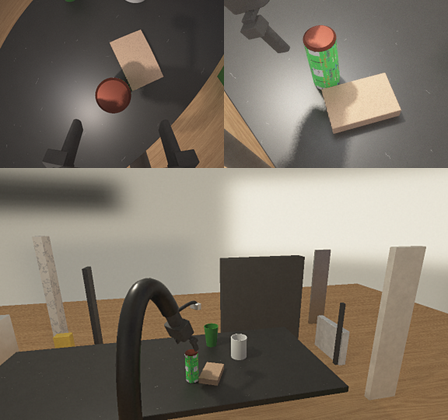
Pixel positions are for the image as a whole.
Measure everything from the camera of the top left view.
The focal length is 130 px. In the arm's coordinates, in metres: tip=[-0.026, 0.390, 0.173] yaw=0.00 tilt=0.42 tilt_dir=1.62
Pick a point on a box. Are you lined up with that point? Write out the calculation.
Box: at (136, 59)
Where the gripper would land: (121, 101)
Gap right in the image ≈ 0.032 m
Gap up in the image ≈ 0.100 m
Image right, in the arm's axes = (cos(yaw), sin(yaw)) = (cos(0.00), sin(0.00)) = (1.000, 0.000)
Image up, in the arm's axes = (-sin(yaw), cos(yaw)) = (0.000, 1.000)
Move = gap right × image right + gap up × image up = 0.032 × (1.000, 0.000) + 0.100 × (0.000, 1.000) = (0.032, 0.100) m
Target = tip + move = (-0.026, 0.390) + (0.032, 0.100) = (0.006, 0.490) m
Length of the move = √(0.032² + 0.100²) = 0.105 m
Lined up (within 0.02 m)? 0.105 ≥ 0.02, so no
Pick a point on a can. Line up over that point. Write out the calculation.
Can: at (113, 95)
Where the gripper would land: (121, 101)
Gap right in the image ≈ -0.012 m
Gap up in the image ≈ 0.030 m
Image right, in the arm's axes = (cos(yaw), sin(yaw)) = (cos(0.00), sin(0.00)) = (1.000, 0.000)
Image up, in the arm's axes = (-sin(yaw), cos(yaw)) = (0.000, 1.000)
Move = gap right × image right + gap up × image up = -0.012 × (1.000, 0.000) + 0.030 × (0.000, 1.000) = (-0.012, 0.030) m
Target = tip + move = (-0.026, 0.390) + (-0.012, 0.030) = (-0.038, 0.420) m
Length of the move = √((-0.012)² + 0.030²) = 0.032 m
Already lined up (within 0.02 m)? 0.032 ≥ 0.02, so no
